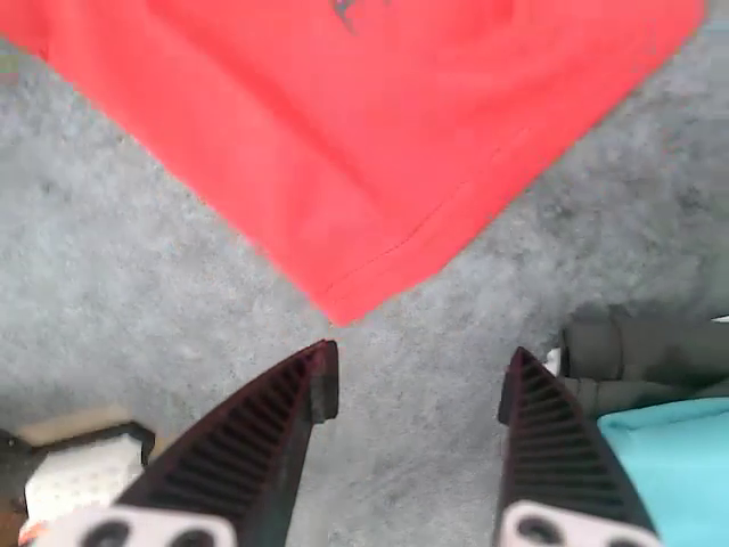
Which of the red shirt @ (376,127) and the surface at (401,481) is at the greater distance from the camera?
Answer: the surface at (401,481)
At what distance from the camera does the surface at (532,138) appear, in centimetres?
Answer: 18 centimetres
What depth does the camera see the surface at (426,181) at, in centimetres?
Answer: 19 centimetres
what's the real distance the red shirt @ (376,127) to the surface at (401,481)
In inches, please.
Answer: 7 inches
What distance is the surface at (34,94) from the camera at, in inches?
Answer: 7 inches
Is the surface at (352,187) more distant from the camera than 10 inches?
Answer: no
